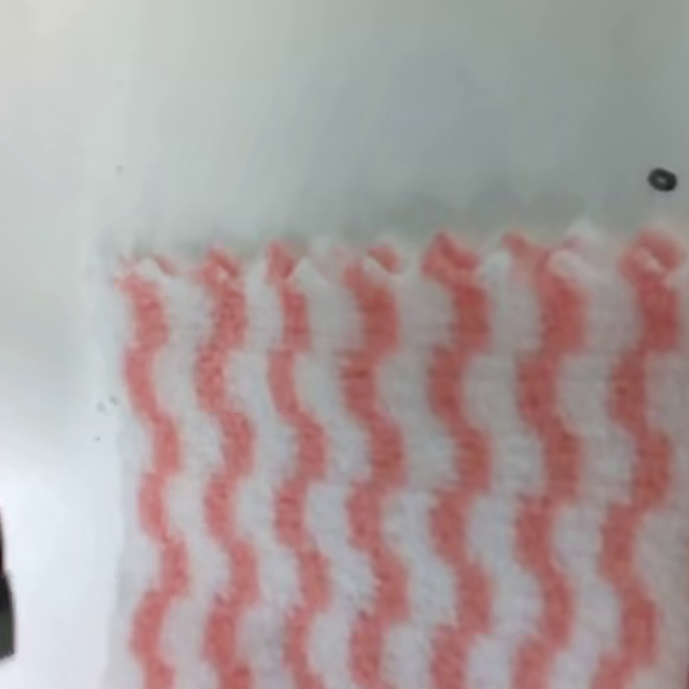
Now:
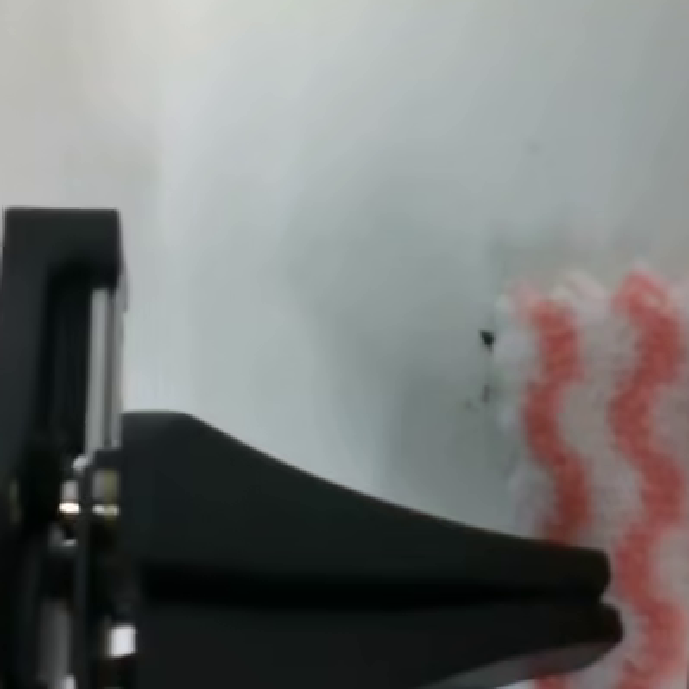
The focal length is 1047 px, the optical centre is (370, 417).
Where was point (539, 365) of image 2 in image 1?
[140, 343]
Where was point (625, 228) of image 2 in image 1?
[201, 214]
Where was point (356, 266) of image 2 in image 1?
out of view
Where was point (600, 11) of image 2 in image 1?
[153, 22]
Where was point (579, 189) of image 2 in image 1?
[160, 182]
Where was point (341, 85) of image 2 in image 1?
out of view
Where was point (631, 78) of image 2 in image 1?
[186, 80]
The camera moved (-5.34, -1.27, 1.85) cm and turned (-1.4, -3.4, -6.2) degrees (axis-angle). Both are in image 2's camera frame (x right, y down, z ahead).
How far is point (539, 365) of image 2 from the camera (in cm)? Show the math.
Match in image 1: (140, 343)
Lens distortion: small
Without the rotation = (140, 343) rotated by (1.4, 3.4, 6.2) degrees = (214, 297)
Parallax in x = 214 - 539 = -325 px
Pixels from centre = 214 - 370 = -156 px
Depth = (focal length * move right - pixels from centre * move ahead) / parallax = (1047 * (-5.34) - (-156) * 1.85) / (-325) = (-5590.98 - (-288.6)) / (-325) = -5302.38 / (-325) = 16.3 cm
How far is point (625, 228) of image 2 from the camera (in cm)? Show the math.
Match in image 1: (201, 214)
Lens distortion: small
Without the rotation = (201, 214) rotated by (1.4, 3.4, 6.2) degrees = (288, 175)
Parallax in x = 288 - 625 = -337 px
Pixels from centre = 288 - 370 = -82 px
Depth = (focal length * move right - pixels from centre * move ahead) / parallax = (1047 * (-5.34) - (-82) * 1.85) / (-337) = (-5590.98 - (-151.7)) / (-337) = -5439.28 / (-337) = 16.1 cm
